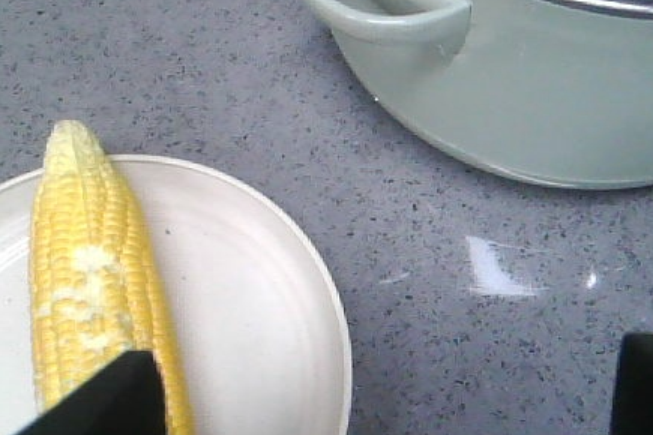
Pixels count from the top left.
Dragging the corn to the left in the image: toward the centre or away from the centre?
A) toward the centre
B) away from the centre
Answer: B
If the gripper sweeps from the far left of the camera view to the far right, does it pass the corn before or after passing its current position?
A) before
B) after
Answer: A
